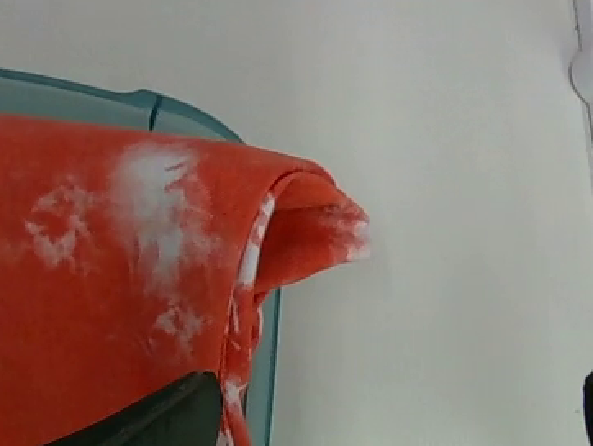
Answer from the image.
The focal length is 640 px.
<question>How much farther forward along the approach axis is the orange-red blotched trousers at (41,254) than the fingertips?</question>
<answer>0.106 m</answer>
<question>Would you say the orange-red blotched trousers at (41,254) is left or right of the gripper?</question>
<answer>left</answer>
